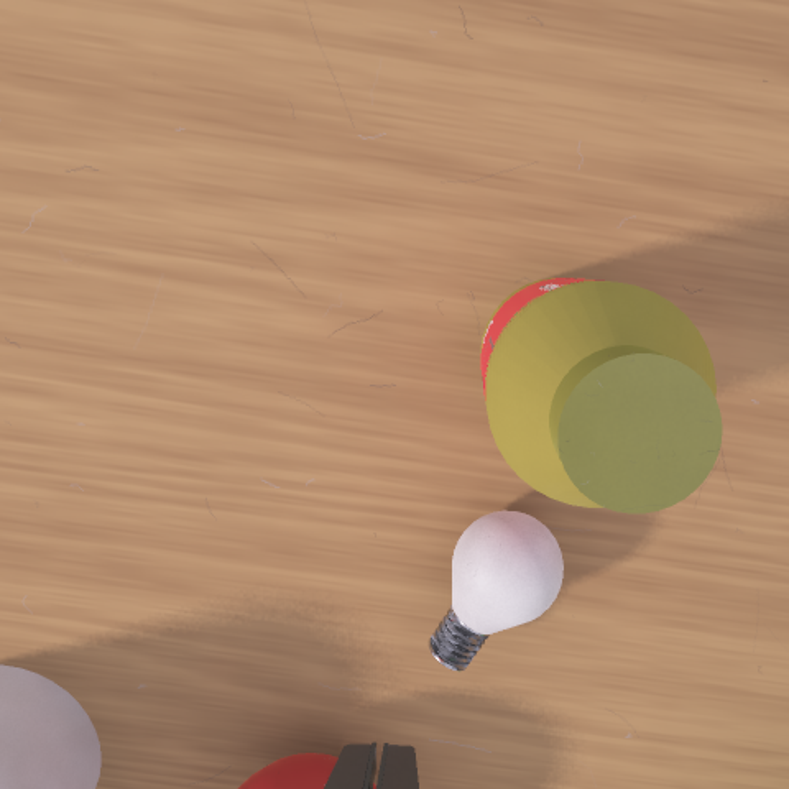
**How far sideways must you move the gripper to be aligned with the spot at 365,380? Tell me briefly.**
The off-center distance of the spot at 365,380 from the gripper centerline is 2.2 cm left.

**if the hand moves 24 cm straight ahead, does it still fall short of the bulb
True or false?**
false

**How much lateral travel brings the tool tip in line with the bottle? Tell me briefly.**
To line the gripper up with the bottle, it needs to move 3.8 cm right.

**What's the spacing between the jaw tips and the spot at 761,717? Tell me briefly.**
Measured at the fingertips, my distance to the spot at 761,717 is 21.7 cm.

